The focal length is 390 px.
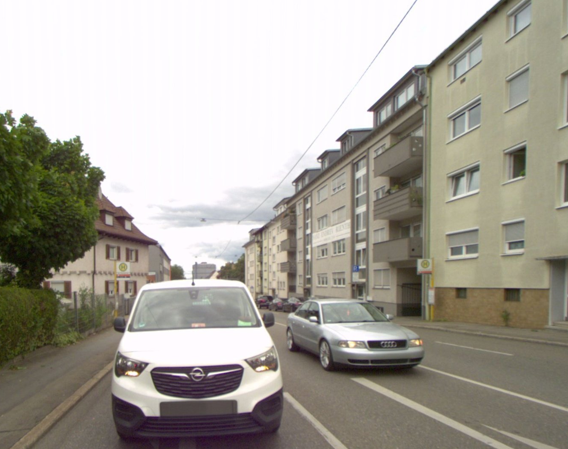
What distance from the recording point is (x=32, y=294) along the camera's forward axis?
8.78 metres

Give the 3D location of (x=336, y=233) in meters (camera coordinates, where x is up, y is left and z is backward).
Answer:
(-0.97, -4.39, -36.17)

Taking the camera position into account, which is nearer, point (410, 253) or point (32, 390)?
point (32, 390)

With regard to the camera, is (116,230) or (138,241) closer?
(116,230)

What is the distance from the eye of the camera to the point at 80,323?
12309 millimetres

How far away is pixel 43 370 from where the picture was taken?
7.05 metres

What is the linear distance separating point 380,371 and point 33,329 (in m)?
7.76

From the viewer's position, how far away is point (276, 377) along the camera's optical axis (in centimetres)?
377

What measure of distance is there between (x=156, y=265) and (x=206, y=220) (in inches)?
907

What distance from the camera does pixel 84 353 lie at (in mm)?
9656

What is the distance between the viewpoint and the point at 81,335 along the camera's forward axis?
40.6 ft

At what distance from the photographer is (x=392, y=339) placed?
310 inches

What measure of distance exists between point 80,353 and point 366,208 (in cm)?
2482

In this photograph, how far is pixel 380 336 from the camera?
790cm

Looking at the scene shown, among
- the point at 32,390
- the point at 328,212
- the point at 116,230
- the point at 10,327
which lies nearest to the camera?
the point at 32,390

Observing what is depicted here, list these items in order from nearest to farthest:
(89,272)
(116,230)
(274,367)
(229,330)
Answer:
(274,367)
(229,330)
(89,272)
(116,230)

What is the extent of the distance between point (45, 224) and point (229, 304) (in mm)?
5986

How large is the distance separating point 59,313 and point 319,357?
7.53 metres

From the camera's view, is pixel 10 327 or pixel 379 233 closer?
pixel 10 327

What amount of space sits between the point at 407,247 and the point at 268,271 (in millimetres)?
42086

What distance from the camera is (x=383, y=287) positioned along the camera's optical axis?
27791mm

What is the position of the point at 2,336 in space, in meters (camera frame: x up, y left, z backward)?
(-2.06, 5.36, -6.32)

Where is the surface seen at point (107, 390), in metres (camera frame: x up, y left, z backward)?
(-1.57, 1.67, -3.29)
